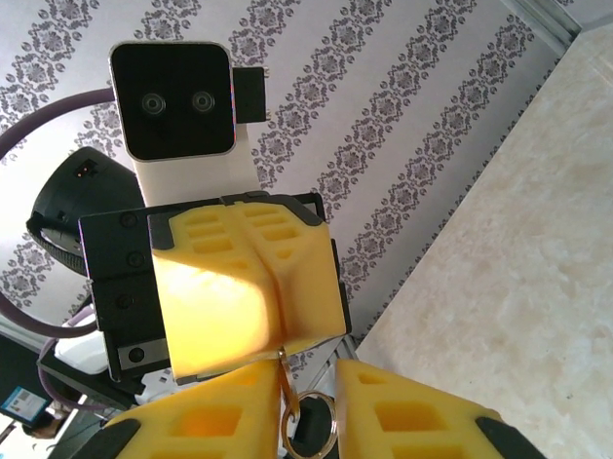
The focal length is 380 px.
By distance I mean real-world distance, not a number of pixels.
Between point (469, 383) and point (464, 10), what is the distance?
0.65 meters

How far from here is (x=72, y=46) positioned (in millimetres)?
633

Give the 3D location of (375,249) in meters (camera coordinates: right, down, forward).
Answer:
(0.143, 0.042, 0.792)

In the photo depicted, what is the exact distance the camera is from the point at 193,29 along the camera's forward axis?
660mm

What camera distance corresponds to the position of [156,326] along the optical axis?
0.506 ft

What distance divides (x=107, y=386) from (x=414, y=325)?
452mm

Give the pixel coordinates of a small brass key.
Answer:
(289, 383)

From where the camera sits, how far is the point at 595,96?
21.61 inches

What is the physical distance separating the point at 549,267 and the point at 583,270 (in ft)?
0.14

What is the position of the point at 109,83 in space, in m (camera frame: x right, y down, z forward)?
(-0.338, -0.251, 0.654)

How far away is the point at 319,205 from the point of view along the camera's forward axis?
0.18m

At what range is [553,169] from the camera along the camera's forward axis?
0.55 meters

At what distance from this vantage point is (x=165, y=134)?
14.7 centimetres

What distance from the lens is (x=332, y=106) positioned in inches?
28.45

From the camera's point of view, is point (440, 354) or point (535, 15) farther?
point (535, 15)

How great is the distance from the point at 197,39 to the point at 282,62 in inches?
5.96

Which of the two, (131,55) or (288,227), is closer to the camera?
(288,227)

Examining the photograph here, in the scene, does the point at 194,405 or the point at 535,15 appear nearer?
the point at 194,405
